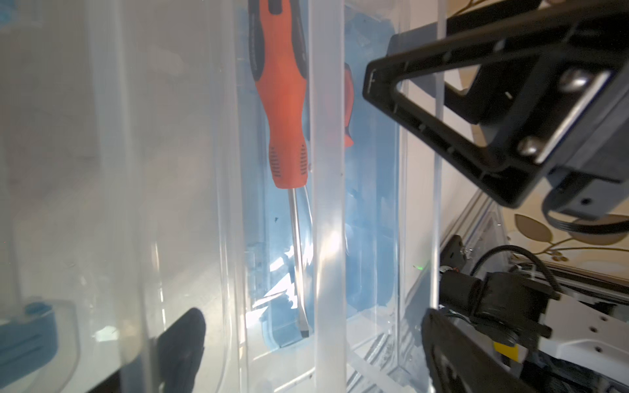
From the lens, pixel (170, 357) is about 0.072 m away.
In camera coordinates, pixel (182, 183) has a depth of 0.191 m.
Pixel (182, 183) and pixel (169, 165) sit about 0.017 m from each other.
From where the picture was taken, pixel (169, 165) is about 0.184 m away.
